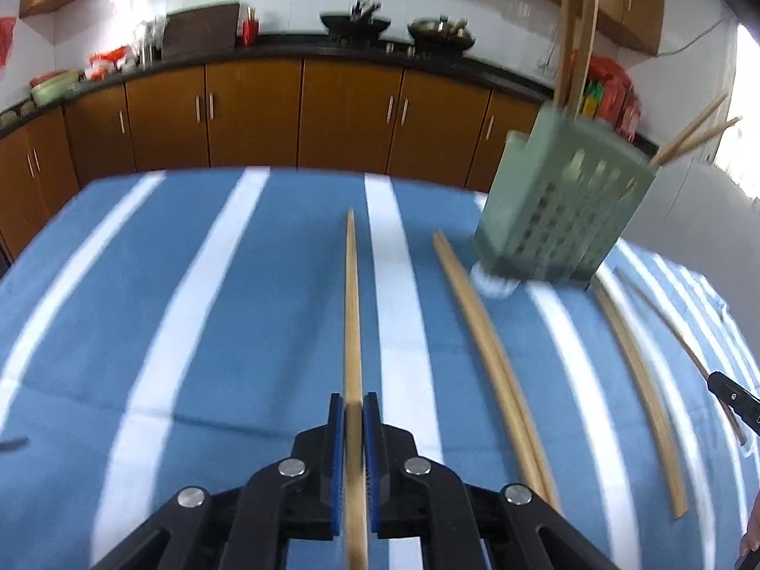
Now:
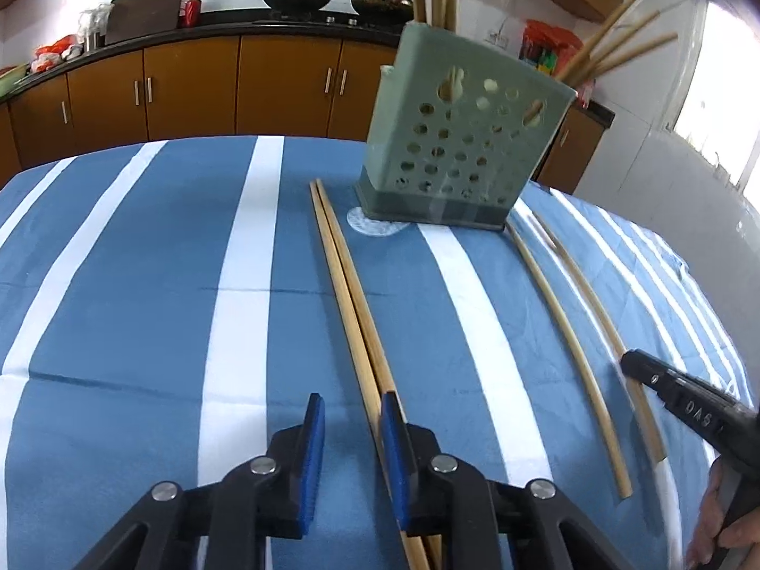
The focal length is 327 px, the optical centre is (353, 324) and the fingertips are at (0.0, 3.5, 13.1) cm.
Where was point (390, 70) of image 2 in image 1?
[519, 143]
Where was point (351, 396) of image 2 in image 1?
[501, 442]
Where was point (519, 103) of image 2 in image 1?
[619, 181]
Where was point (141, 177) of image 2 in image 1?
[255, 208]
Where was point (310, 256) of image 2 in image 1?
[451, 314]
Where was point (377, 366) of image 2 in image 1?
[525, 418]
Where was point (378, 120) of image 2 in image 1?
[500, 186]
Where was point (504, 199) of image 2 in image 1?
[593, 260]
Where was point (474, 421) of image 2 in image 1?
[581, 458]
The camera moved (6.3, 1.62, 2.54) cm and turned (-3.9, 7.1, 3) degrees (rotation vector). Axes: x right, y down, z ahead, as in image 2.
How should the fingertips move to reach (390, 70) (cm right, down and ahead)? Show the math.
Match in image 1: (519, 143)
Lens distortion: too large to triangulate
Depth ≈ 16.2 cm
Right of the camera ≈ 2.3 cm
Down from the camera ≈ -16.3 cm
From the fingertips = (right, down, depth) − fingertips = (2.3, -16.3, 16.2) − (0.0, 3.5, 13.1) = (2.3, -19.8, 3.1) cm
Would closing now pinch that exact spot? no
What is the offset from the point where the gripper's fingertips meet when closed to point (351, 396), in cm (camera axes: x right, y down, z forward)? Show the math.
Match in image 1: (501, 442)
Lens distortion: too large to triangulate
Depth ≈ 13.8 cm
Right of the camera = (x − centre x) × depth / focal length = (351 − 353) × 13.8 / 327 = -0.1 cm
Down from the camera = (y − centre y) × depth / focal length = (396 − 324) × 13.8 / 327 = 3.0 cm
From the fingertips = (right, down, depth) − fingertips = (-0.1, 3.0, 13.8) − (0.0, 3.5, 13.1) = (-0.1, -0.5, 0.7) cm
Would closing now pinch that exact spot? maybe
